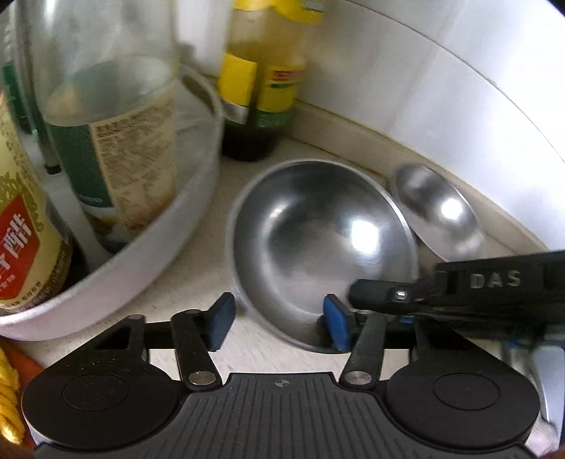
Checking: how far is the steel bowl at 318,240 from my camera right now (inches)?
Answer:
7.0 inches
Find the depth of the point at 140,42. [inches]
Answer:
2.3 inches
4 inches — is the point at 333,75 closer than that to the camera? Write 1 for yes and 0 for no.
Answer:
0
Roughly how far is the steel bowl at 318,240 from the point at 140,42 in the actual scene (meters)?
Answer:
0.153 meters
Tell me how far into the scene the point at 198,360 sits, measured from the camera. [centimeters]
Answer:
6.9 centimeters
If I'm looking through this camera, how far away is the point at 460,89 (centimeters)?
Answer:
19.1 centimeters
